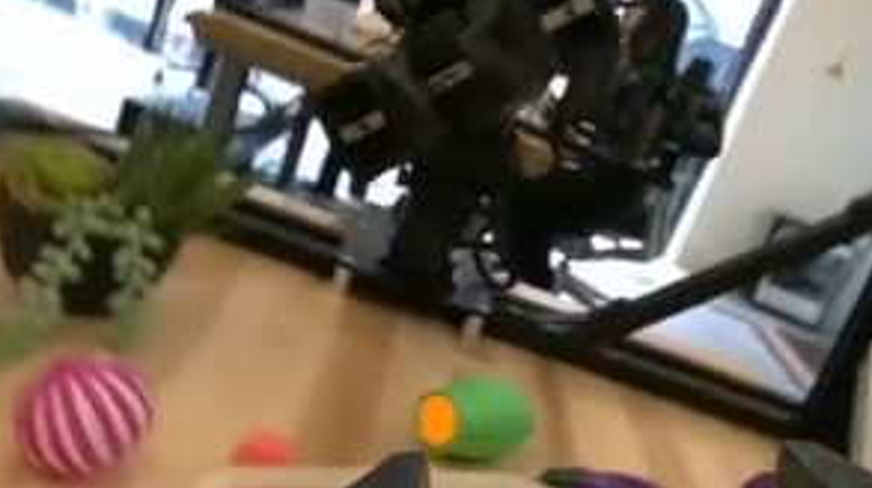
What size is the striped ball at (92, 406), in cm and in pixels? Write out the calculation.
True size ≈ 5.3 cm
Edge pixels: (32, 467), (129, 370)
Size in pixels = √((129 − 32)² + (467 − 370)²) = 137 px
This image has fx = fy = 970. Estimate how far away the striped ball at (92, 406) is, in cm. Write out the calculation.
Distance from the camera = focal length × true size / size in pixels = 970 × 5.3 / 137 = 37.5 cm
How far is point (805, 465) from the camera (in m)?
0.099
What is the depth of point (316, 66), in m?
1.853
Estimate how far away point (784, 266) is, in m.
0.785
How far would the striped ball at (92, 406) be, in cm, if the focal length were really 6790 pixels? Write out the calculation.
Distance from the camera = focal length × true size / size in pixels = 6790 × 5.3 / 137 = 262.7 cm
